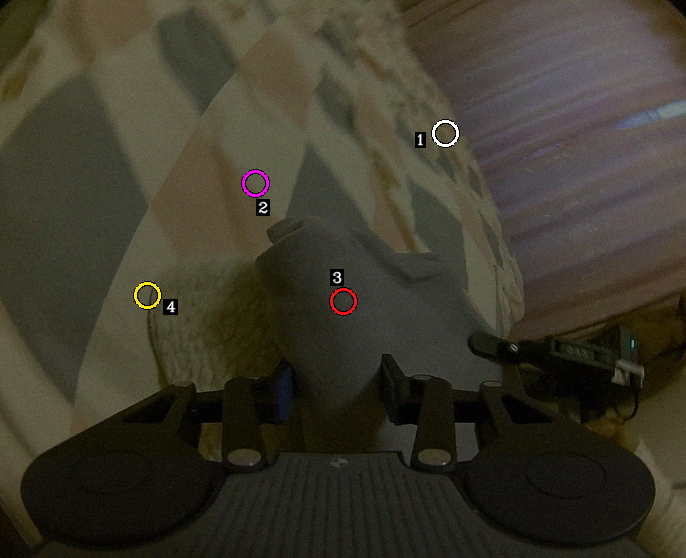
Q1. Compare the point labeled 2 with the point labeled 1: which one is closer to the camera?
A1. The point labeled 2

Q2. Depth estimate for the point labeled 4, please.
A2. 142 mm

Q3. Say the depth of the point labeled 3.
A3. 136 mm

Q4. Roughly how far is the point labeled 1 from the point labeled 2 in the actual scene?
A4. 594 mm

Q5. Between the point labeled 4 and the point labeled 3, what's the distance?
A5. 100 mm

